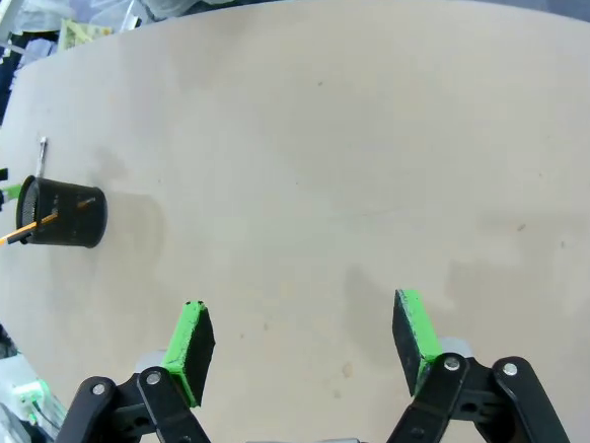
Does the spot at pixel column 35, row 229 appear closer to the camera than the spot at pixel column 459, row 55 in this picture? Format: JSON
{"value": false}
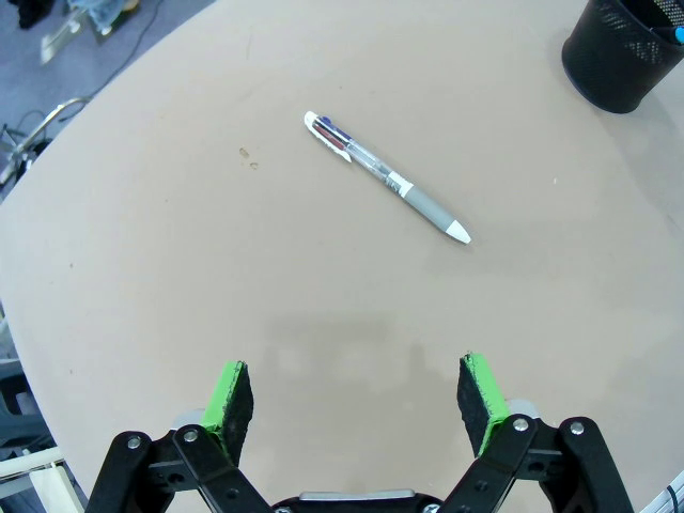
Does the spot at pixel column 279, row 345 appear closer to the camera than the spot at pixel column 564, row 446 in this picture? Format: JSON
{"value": false}
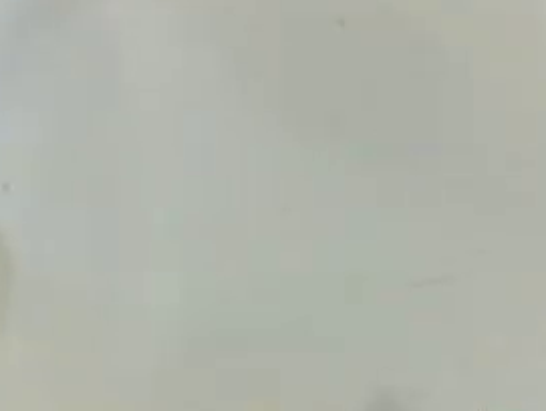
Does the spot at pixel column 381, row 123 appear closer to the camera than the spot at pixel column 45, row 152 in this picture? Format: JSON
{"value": true}
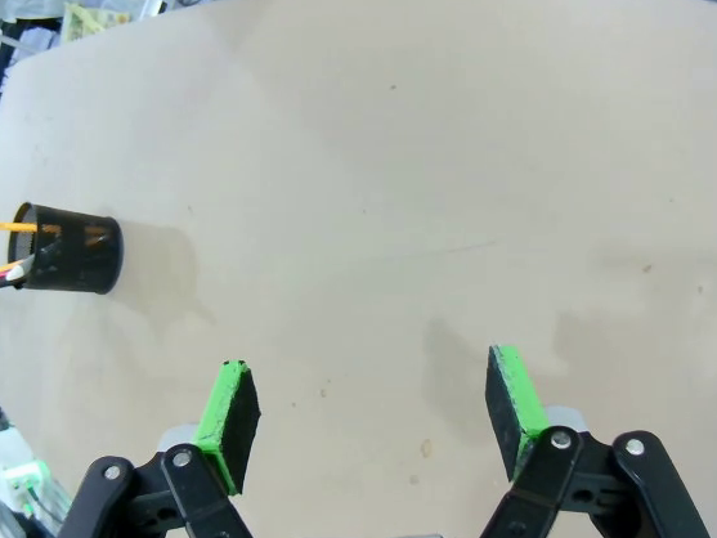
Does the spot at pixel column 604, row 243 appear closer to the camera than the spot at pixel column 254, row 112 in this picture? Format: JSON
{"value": true}
